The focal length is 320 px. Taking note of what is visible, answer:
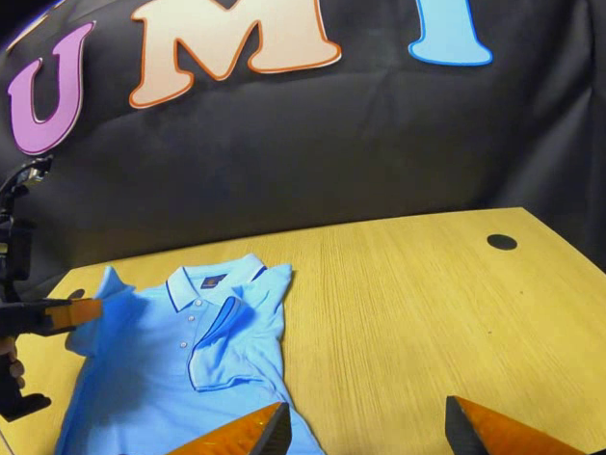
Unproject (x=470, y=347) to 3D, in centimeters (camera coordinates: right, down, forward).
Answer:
(18.0, 14.6, 27.3)

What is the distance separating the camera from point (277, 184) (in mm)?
556

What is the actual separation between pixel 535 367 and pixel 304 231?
18.47 inches

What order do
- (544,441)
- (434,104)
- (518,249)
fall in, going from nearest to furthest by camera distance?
(544,441)
(518,249)
(434,104)

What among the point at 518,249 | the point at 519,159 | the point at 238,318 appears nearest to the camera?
the point at 238,318

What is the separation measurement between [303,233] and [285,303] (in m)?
0.210

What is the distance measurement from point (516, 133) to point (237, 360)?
67.4 centimetres

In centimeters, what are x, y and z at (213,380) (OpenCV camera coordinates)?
(-10.5, 17.6, 28.2)

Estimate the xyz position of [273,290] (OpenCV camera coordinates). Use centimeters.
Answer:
(-4.4, 9.8, 42.2)

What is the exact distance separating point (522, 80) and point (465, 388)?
25.39 inches

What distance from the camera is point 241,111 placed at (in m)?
0.487

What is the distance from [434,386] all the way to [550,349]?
0.152 m

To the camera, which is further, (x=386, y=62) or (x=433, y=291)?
(x=386, y=62)

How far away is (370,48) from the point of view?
0.437m

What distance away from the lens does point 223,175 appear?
21.46 inches

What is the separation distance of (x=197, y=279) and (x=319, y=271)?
0.216 meters

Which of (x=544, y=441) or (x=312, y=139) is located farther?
(x=312, y=139)

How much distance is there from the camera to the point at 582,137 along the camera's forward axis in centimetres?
49.4

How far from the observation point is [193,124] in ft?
1.617

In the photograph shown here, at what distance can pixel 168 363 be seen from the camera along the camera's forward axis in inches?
12.79

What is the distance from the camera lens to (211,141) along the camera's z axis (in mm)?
511

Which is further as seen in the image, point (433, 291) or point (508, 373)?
point (433, 291)

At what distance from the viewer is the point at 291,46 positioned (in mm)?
434
